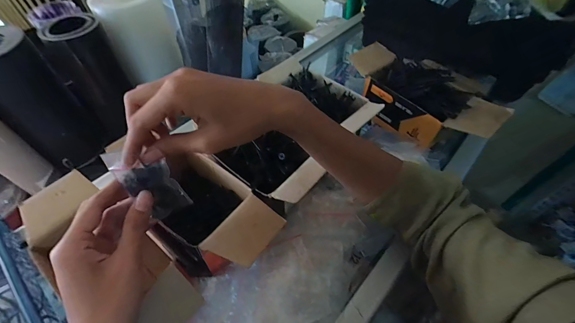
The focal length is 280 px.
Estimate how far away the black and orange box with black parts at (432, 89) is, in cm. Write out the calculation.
Edges: (349, 56), (500, 127)
True size ≈ 25.2 cm
Size in pixels = sqrt((500 - 349)^2 + (127 - 56)^2) = 167 px
Distance from the camera = focal length * true size / size in pixels = 280 * 25.2 / 167 = 42.3 cm
